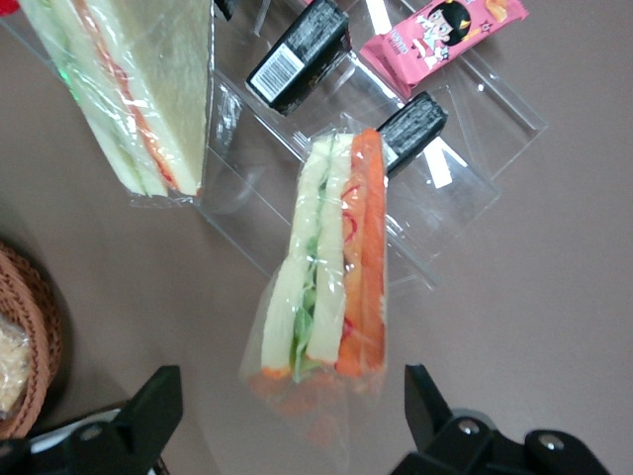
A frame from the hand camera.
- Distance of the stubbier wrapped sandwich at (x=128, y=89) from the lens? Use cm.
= 18.7
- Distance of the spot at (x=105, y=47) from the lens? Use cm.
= 17.0
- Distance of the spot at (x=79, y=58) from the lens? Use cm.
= 17.6
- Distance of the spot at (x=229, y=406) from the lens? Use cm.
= 44.3
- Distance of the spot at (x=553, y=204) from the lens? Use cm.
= 37.5
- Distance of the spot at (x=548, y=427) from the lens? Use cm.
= 40.7
